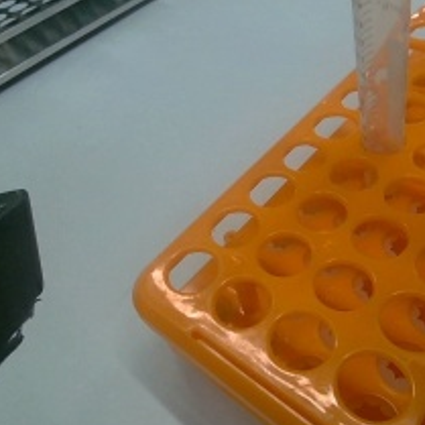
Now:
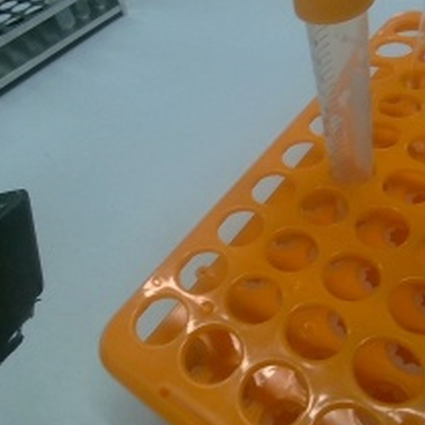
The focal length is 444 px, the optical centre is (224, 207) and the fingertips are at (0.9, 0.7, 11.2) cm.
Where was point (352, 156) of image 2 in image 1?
[385, 128]
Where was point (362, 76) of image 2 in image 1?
[401, 46]
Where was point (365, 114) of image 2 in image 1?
[400, 88]
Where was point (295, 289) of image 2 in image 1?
[325, 247]
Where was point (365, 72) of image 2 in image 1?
[403, 43]
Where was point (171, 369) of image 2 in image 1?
[202, 315]
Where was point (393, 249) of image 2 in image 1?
[421, 214]
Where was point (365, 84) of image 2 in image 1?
[402, 55]
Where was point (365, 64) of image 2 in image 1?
[403, 35]
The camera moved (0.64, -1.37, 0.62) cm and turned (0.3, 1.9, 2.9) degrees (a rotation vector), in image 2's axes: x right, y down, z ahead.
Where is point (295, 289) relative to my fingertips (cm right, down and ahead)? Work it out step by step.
Match in image 1: (325, 247)
Lens distortion: small
Corrected for the turn = (325, 247) rotated by (-0.3, -1.9, -2.9) degrees = (312, 244)
Shift in y = 244 - 289 = -45 px
Pixels from centre = 244 - 207 = 37 px
Depth = (focal length · move down - pixels from centre · move ahead) / shift = (444 · (-1.37) - 37 · 0.62) / (-45) = (-608.28 - 22.94) / (-45) = -631.22 / (-45) = 14.0 cm
Right of the camera = (x - centre x) · depth / focal length = (295 - 224) · 14.0 / 444 = 2.2 cm
Down from the camera = (y - centre y) · depth / focal length = (289 - 207) · 14.0 / 444 = 2.6 cm
Offset = (right, down, depth) - fingertips = (2.2, 2.6, 14.0) - (0.9, 0.7, 11.2) = (1.3, 1.9, 2.8) cm
Between the fingers? no
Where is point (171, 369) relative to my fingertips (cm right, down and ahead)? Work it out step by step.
Match in image 1: (202, 315)
Lens distortion: small
Corrected for the turn = (202, 315) rotated by (-0.3, -1.9, -2.9) degrees = (193, 319)
Shift in y = 319 - 369 = -50 px
Pixels from centre = 319 - 207 = 112 px
Depth = (focal length · move down - pixels from centre · move ahead) / shift = (444 · (-1.37) - 112 · 0.62) / (-50) = (-608.28 - 69.44) / (-50) = -677.72 / (-50) = 13.6 cm
Right of the camera = (x - centre x) · depth / focal length = (171 - 224) · 13.6 / 444 = -1.6 cm
Down from the camera = (y - centre y) · depth / focal length = (369 - 207) · 13.6 / 444 = 5.0 cm
Offset = (right, down, depth) - fingertips = (-1.6, 5.0, 13.6) - (0.9, 0.7, 11.2) = (-2.5, 4.3, 2.4) cm
Between the fingers? no
